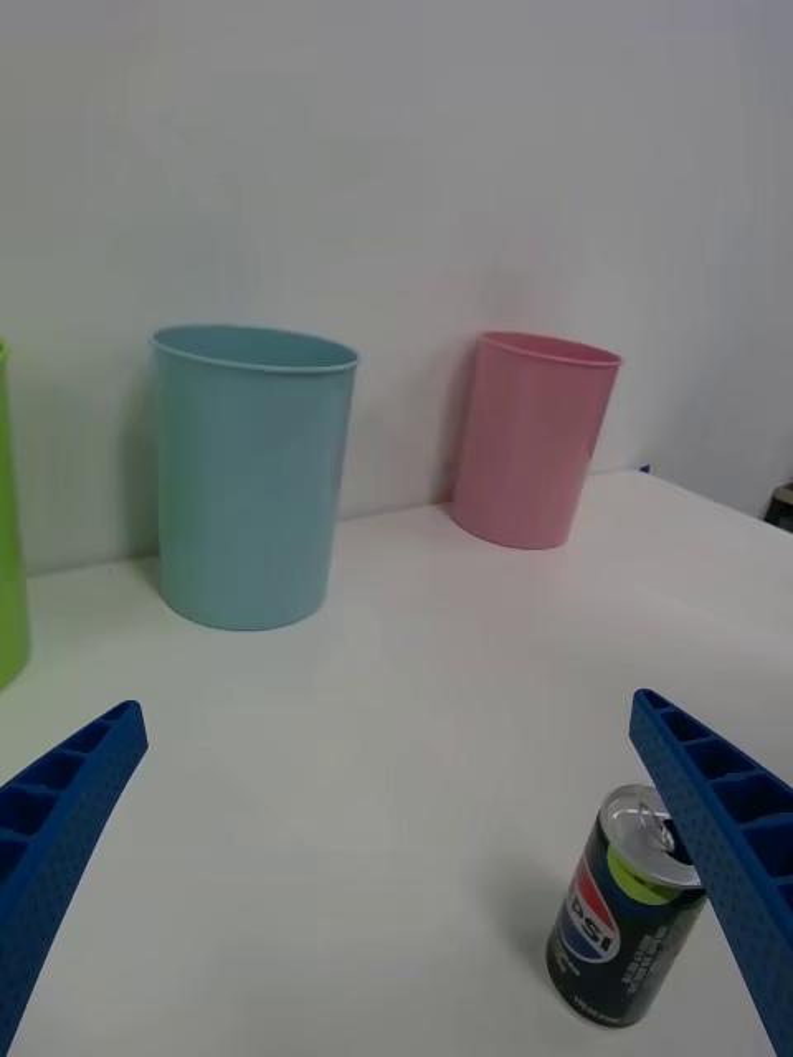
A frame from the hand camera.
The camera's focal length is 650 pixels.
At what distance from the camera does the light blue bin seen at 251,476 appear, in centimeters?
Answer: It's roughly 48.7 cm from the lens.
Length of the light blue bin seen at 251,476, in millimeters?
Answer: Maybe 267 mm.
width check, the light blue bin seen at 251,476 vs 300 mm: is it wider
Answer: No.
